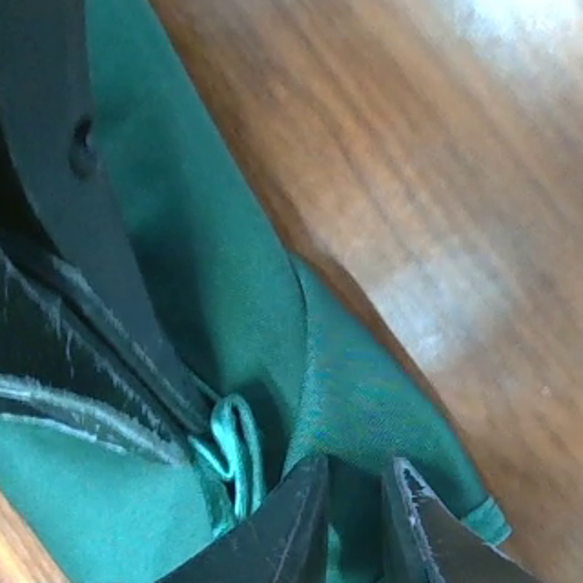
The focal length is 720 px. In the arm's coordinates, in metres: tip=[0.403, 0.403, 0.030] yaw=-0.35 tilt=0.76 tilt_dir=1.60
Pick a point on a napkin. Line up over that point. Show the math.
Napkin: pixel (363, 394)
Spot straight below the gripper: (354, 469)
Error right in the image ~ 0.001 m
Error up in the image ~ 0.015 m
Image right, in the arm's axes = (cos(yaw), sin(yaw)) = (cos(-0.35), sin(-0.35)) = (0.939, -0.343)
Image up, in the arm's axes = (-sin(yaw), cos(yaw)) = (0.343, 0.939)
Move = error right * image right + error up * image up = 0.001 * (0.939, -0.343) + 0.015 * (0.343, 0.939) = (0.006, 0.014) m
New position = tip + move = (0.403, 0.403) + (0.006, 0.014) = (0.409, 0.417) m
Length of the move = sqrt(0.006**2 + 0.014**2) = 0.015 m
Lined up before the move (within 0.02 m)? 0.015 < 0.02, so yes
